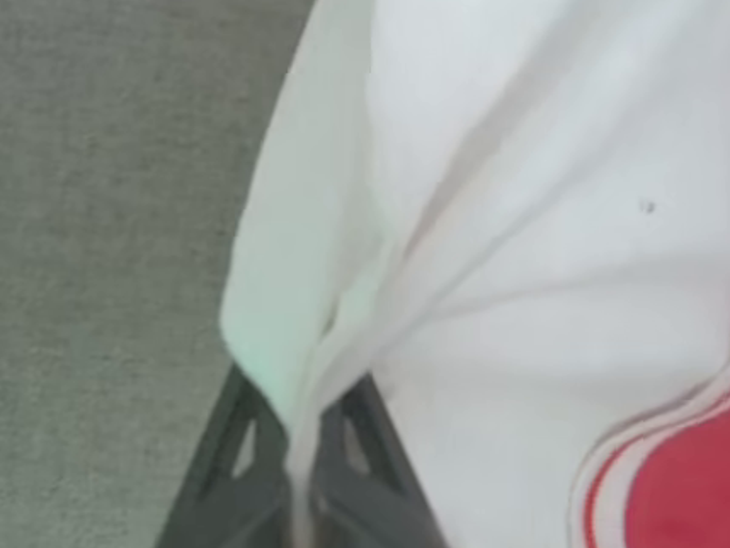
Query: Please tell me the depth of the spot at pixel (142, 501) as seen from the camera. [centimeters] Number only.
Result: 19.9
Query: Say whether the spot at pixel (136, 273) is located less than 8 centimetres from the camera that shot this.
Result: No
Query: What distance separates the spot at pixel (34, 443) from the camera? [centimeters] Number only.
Result: 19.1
Query: Depth of the spot at pixel (130, 417) from the viewer? [centimeters] Number only.
Result: 19.5
Query: what's the real distance the spot at pixel (130, 417) to the spot at pixel (142, 501)
[centimeters] Number only.
Result: 2.1
